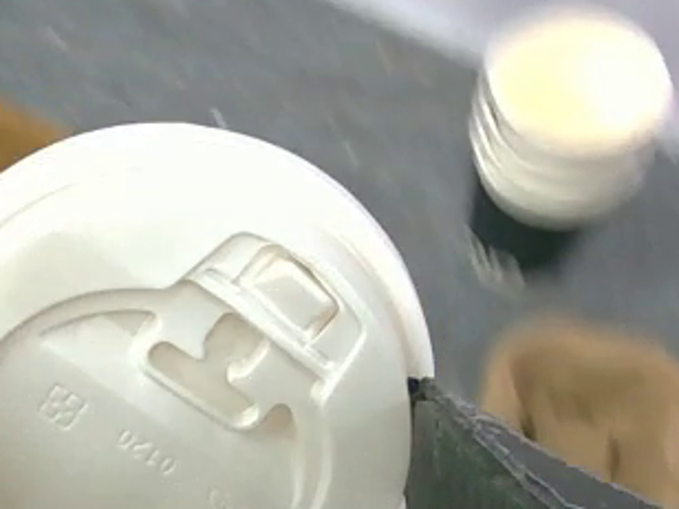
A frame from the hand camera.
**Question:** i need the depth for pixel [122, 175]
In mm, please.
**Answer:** Pixel [122, 175] sits about 131 millimetres away.

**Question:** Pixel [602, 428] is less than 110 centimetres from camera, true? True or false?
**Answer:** true

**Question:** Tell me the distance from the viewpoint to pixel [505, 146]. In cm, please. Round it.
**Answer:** That's 52 centimetres.

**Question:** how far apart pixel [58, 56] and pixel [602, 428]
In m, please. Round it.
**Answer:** The distance is about 0.47 metres.

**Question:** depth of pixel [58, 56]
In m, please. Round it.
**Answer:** Approximately 0.73 metres.

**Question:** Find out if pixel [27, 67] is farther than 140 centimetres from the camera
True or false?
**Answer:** false

